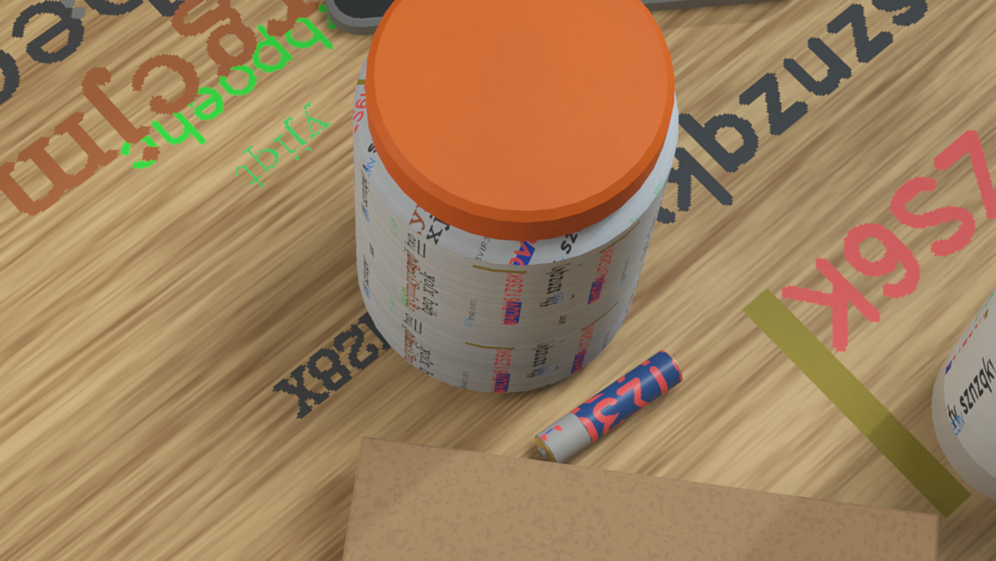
- What's the distance to the jar at (509, 181) from the camera position?
- About 50.0 cm.
- Depth-wise, which is further back, the surface at (727, 1) or the surface at (417, 445)?
- The surface at (727, 1).
- nearer the camera? the surface at (563, 151) or the battery at (608, 408)
- The surface at (563, 151).
- Quick check: how far is the surface at (105, 106) from the jar at (509, 181)?
- About 17.8 cm.
